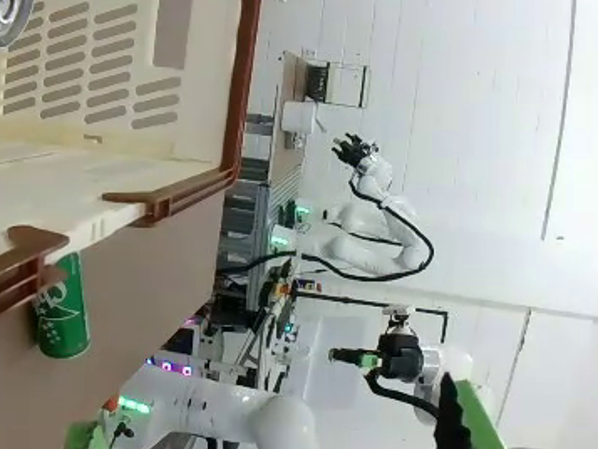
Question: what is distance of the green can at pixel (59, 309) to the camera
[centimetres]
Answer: 51 cm.

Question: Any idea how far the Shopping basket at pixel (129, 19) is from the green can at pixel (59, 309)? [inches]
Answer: 11 in.

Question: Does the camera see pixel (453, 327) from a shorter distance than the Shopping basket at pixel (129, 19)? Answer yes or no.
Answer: No.

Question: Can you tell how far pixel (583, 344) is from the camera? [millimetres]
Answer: 4065 mm.

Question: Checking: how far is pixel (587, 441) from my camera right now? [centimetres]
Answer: 421 cm.

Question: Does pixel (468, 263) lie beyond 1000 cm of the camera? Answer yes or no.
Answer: No.

